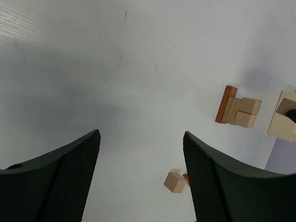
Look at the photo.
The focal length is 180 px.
Question: The tower at x=235, y=110 vs the spot at pixel x=123, y=19: is the first one farther from the camera?
Answer: yes

Question: The spot at pixel x=236, y=173 vs the spot at pixel x=119, y=102: is the first one farther from the camera?
Answer: no

Question: The spot at pixel x=78, y=177 vs the spot at pixel x=59, y=175: is the first one farther from the camera?
Answer: yes

Question: The spot at pixel x=107, y=88 vs the spot at pixel x=124, y=214: is the first one farther from the camera?
Answer: no

